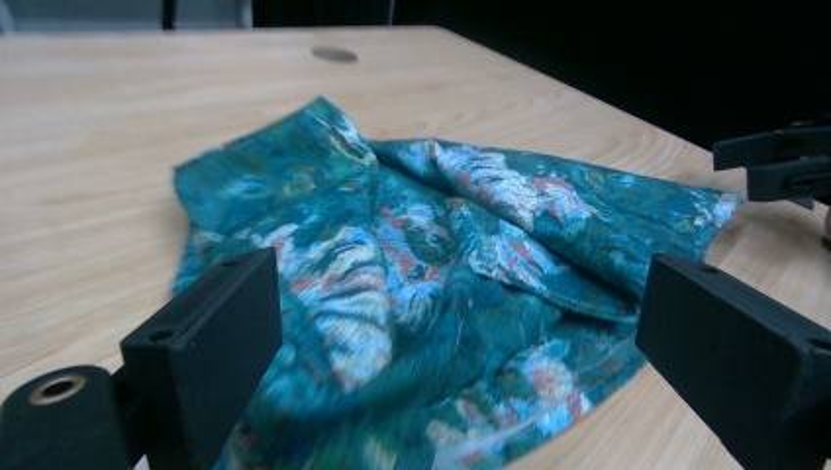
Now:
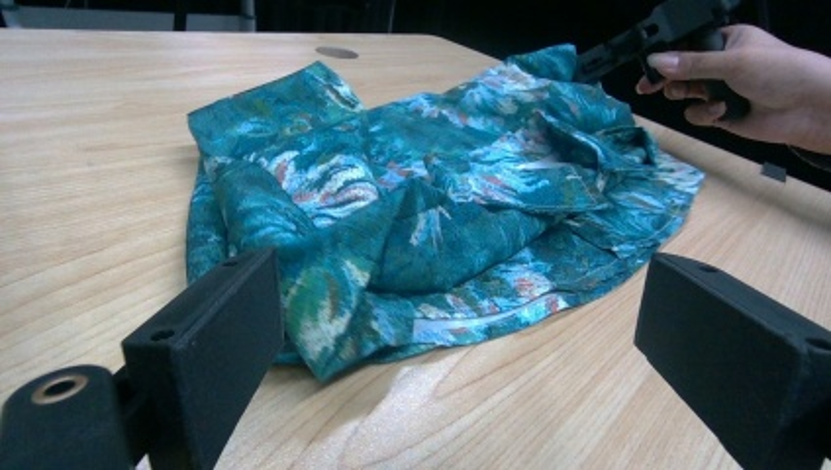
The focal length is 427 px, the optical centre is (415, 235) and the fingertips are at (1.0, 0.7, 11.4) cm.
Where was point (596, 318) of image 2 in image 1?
[621, 414]
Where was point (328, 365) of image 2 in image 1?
out of view
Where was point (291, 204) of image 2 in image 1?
[289, 295]
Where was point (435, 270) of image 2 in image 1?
[446, 377]
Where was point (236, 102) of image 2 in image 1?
[227, 156]
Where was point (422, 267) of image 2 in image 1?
[432, 376]
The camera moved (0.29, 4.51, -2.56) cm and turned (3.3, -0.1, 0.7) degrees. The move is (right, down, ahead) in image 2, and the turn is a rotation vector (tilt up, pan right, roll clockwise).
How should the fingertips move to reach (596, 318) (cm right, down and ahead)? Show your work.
In image 1: (621, 414)
Lens distortion: small
With the camera's turn undone = (621, 414) rotated by (-3.3, 0.1, -0.7) degrees = (630, 441)
Shift in y = 441 - 318 = 123 px
Pixels from centre = 441 - 235 = 206 px
Depth = (focal length * move down - pixels from centre * move ahead) / shift = (427 * 4.51 - 206 * (-2.56)) / 123 = (1925.77 - (-527.36)) / 123 = 2453.13 / 123 = 19.9 cm
Right of the camera = (x - centre x) * depth / focal length = (596 - 415) * 19.9 / 427 = 8.4 cm
Down from the camera = (y - centre y) * depth / focal length = (318 - 235) * 19.9 / 427 = 3.9 cm
From the fingertips = (right, down, depth) - fingertips = (8.4, 3.9, 19.9) - (1.0, 0.7, 11.4) = (7.4, 3.2, 8.5) cm
Would the fingertips close on that exact spot? no
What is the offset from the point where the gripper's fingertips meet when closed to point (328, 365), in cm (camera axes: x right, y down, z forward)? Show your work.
In image 1: out of view, so can't triangulate
Depth ~ 13.7 cm
Right of the camera = (x - centre x) * depth / focal length = (328 - 415) * 13.7 / 427 = -2.8 cm
Down from the camera = (y - centre y) * depth / focal length = (365 - 235) * 13.7 / 427 = 4.2 cm
From the fingertips = (right, down, depth) - fingertips = (-2.8, 4.2, 13.7) - (1.0, 0.7, 11.4) = (-3.8, 3.5, 2.3) cm
Would the fingertips close on that exact spot? no
